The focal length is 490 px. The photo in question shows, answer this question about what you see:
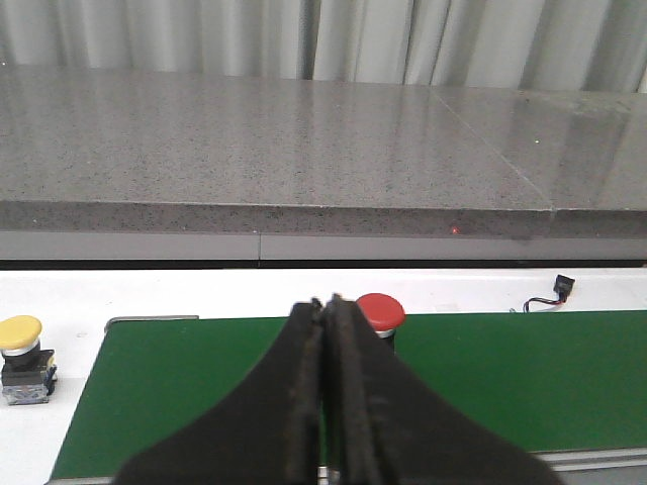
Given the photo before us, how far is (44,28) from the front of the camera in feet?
3.512

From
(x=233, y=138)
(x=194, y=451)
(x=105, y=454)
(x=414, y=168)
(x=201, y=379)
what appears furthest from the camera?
(x=233, y=138)

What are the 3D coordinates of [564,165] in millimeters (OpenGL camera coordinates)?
(373, 85, -774)

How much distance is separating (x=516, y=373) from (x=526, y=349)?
0.035 metres

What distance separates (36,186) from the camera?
0.590 meters

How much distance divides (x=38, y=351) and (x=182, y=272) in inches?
8.16

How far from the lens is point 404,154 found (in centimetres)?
77.4

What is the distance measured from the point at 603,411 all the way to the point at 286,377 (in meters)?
0.395

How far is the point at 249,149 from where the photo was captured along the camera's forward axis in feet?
2.443

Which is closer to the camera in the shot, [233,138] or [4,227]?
[4,227]

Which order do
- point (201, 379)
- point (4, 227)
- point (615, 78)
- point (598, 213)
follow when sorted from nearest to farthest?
point (201, 379) → point (4, 227) → point (598, 213) → point (615, 78)

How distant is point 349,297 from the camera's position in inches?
23.70

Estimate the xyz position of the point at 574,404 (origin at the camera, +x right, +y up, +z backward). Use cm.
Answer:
(19.6, -14.5, -39.1)

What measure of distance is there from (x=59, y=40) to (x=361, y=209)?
0.885 meters

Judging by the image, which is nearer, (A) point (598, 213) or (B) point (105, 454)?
(B) point (105, 454)

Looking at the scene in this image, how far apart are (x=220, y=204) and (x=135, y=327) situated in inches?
7.63

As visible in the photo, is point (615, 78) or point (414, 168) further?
point (615, 78)

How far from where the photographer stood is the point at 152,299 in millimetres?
574

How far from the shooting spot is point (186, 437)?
64 millimetres

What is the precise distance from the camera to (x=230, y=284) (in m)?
0.608

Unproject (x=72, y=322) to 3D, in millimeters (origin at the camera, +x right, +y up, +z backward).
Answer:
(-269, -110, -533)

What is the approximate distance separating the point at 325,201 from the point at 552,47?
950 mm

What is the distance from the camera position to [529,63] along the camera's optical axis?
124.8cm
